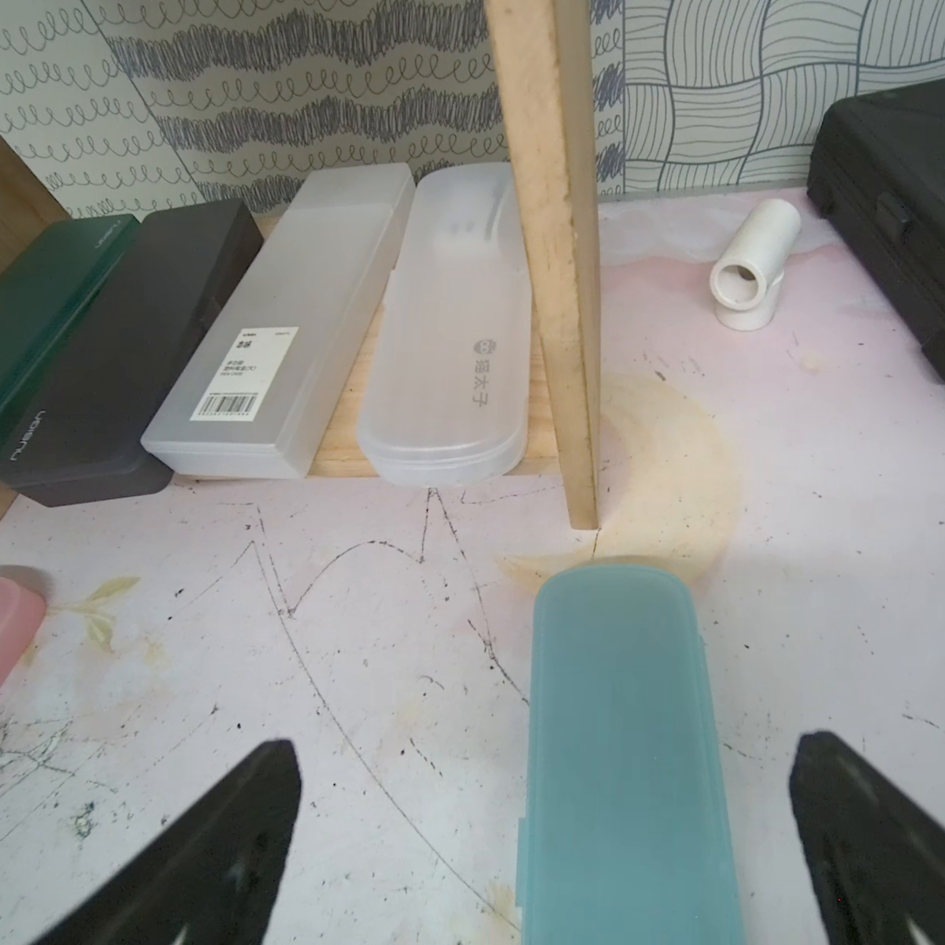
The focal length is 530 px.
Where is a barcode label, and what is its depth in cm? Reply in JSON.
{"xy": [256, 356], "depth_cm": 25.3}
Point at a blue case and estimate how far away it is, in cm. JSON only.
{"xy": [623, 848], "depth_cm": 19.2}
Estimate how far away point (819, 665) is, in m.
0.233
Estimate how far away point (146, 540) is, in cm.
31.9
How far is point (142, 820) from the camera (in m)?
0.234
